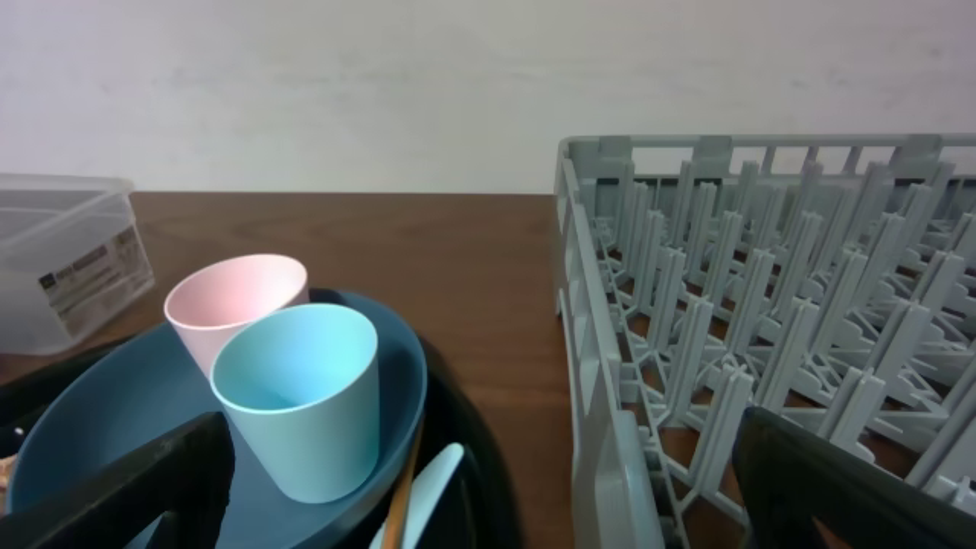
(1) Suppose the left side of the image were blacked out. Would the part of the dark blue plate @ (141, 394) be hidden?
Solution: Yes
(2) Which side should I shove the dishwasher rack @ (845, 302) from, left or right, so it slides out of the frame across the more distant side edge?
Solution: Right
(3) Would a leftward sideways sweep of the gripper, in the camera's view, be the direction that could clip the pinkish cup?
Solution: Yes
